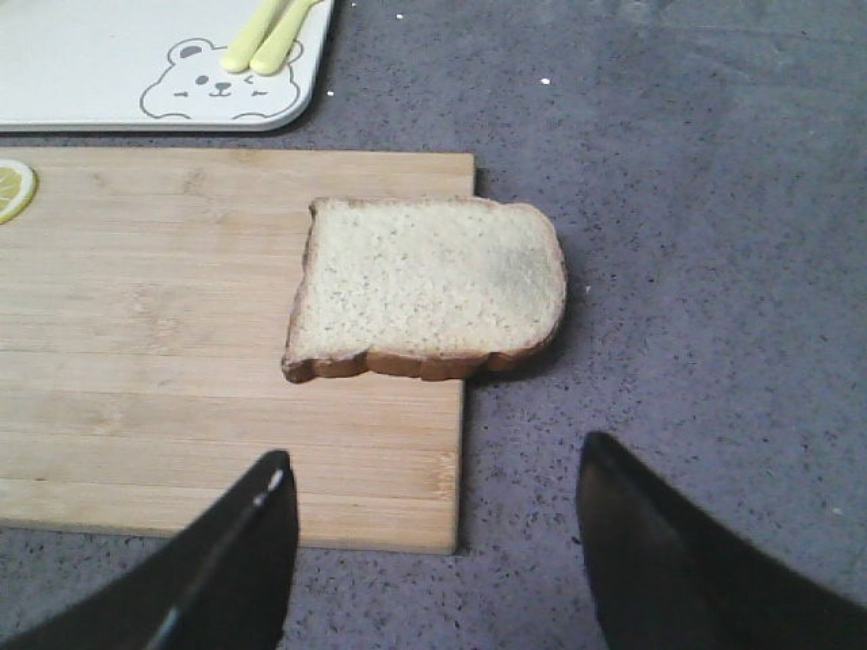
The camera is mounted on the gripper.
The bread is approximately 13.6 cm in width.
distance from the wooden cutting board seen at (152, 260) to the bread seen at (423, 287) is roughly 16.0 cm
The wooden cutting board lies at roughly 38.0 cm from the camera.
